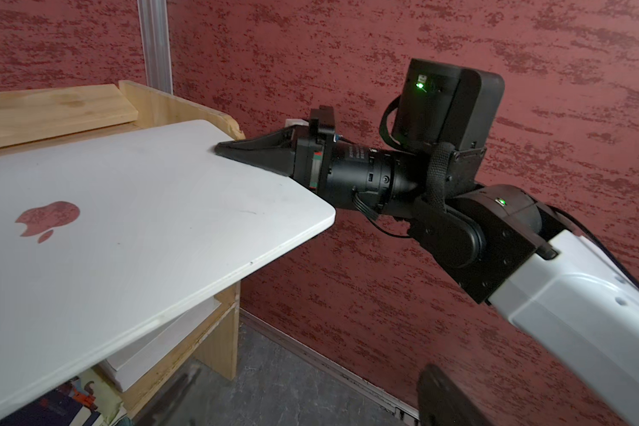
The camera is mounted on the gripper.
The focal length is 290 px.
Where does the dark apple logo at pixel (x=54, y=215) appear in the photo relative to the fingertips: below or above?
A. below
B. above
B
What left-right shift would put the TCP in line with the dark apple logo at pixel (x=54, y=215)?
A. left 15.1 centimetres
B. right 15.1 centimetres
A
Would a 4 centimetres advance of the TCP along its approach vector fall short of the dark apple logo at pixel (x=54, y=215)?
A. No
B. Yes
B
